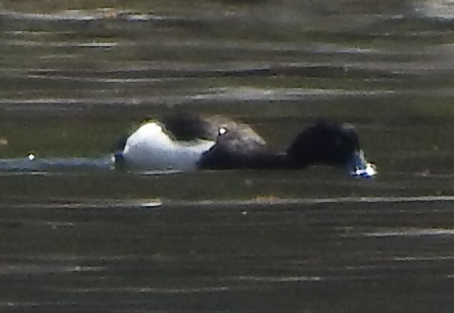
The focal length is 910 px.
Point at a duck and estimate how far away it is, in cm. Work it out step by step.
Position in the image: (236, 147)
Opposite edges: (119, 142), (363, 153)
Apparent size = √((363 - 119)² + (153 - 142)²) = 244 px
Physical size ≈ 36.0 cm
Depth = focal length · physical size / apparent size = 910 · 36.0 / 244 = 134.3 cm
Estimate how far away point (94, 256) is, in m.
1.375
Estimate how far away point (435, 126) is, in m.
1.341
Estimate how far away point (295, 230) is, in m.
1.377
